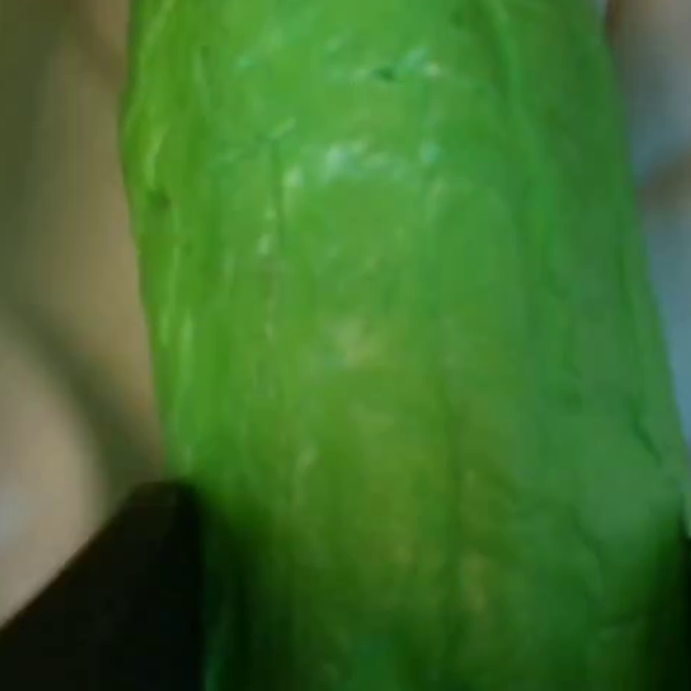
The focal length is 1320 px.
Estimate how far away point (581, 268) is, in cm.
10.6
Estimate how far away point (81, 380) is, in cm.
13.8
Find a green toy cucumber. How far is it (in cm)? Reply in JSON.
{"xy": [413, 387], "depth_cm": 10.1}
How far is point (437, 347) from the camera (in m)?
0.101
